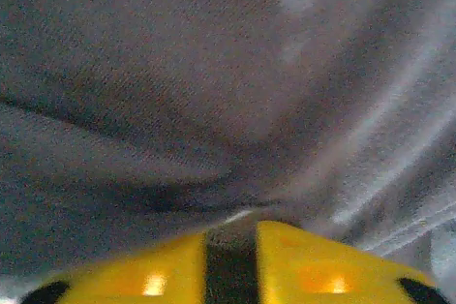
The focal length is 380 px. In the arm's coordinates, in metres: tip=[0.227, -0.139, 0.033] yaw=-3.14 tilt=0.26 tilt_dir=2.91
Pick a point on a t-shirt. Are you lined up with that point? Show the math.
T-shirt: at (215, 10)
Where the gripper would land: (231, 240)
Gap right in the picture ≈ 0.001 m
Gap up in the picture ≈ 0.053 m
Picture right, in the arm's axes = (cos(yaw), sin(yaw)) = (cos(-3.14), sin(-3.14)) = (-1.000, -0.002)
Picture up, in the arm's axes = (-sin(yaw), cos(yaw)) = (0.002, -1.000)
Move = gap right · picture right + gap up · picture up = 0.001 · (-1.000, -0.002) + 0.053 · (0.002, -1.000) = (-0.001, -0.053) m
New position = tip + move = (0.227, -0.139) + (-0.001, -0.053) = (0.226, -0.192) m
Distance to move = √((-0.001)² + (-0.053)²) = 0.053 m
Lined up (within 0.02 m)? 0.053 ≥ 0.02, so no
